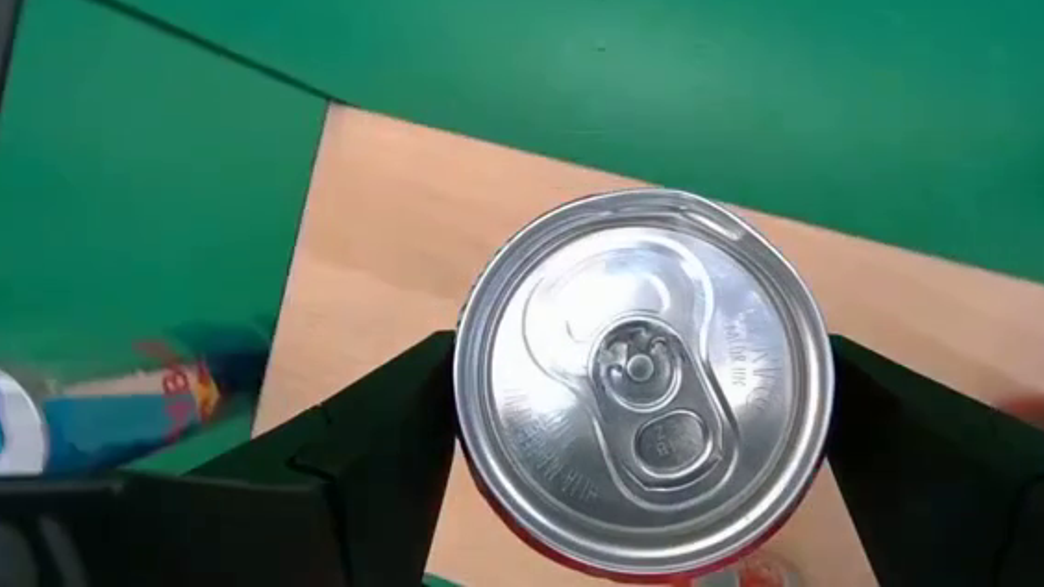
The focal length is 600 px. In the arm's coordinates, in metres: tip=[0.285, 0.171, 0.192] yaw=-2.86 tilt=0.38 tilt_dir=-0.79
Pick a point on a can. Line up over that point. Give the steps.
Can: pixel (643, 367)
Going straight down, the gripper lands at: (636, 358)
Offset right in the picture ≈ 0.003 m
Offset up in the picture ≈ 0.003 m
Picture right, in the arm's axes = (cos(yaw), sin(yaw)) = (cos(-2.86), sin(-2.86)) = (-0.961, -0.278)
Picture up, in the arm's axes = (-sin(yaw), cos(yaw)) = (0.278, -0.961)
Move = offset right · picture right + offset up · picture up = 0.003 · (-0.961, -0.278) + 0.003 · (0.278, -0.961) = (-0.002, -0.004) m
Goal = tip + move = (0.285, 0.171) + (-0.002, -0.004) = (0.283, 0.167) m
Distance to move = √((-0.002)² + (-0.004)²) = 0.004 m
Lined up before moving (within 0.02 m)? 0.004 < 0.02, so yes
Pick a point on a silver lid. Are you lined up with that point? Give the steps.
Silver lid: pixel (13, 421)
Going straight down, the gripper lands at: (636, 358)
Offset right in the picture ≈ -0.208 m
Offset up in the picture ≈ -0.038 m
Picture right, in the arm's axes = (cos(yaw), sin(yaw)) = (cos(-2.86), sin(-2.86)) = (-0.961, -0.278)
Picture up, in the arm's axes = (-sin(yaw), cos(yaw)) = (0.278, -0.961)
Move = offset right · picture right + offset up · picture up = -0.208 · (-0.961, -0.278) + (-0.038) · (0.278, -0.961) = (0.189, 0.094) m
Goal = tip + move = (0.285, 0.171) + (0.189, 0.094) = (0.474, 0.265) m
Distance to move = √(0.189² + 0.094²) = 0.211 m
Lined up (within 0.02 m)? 0.211 ≥ 0.02, so no
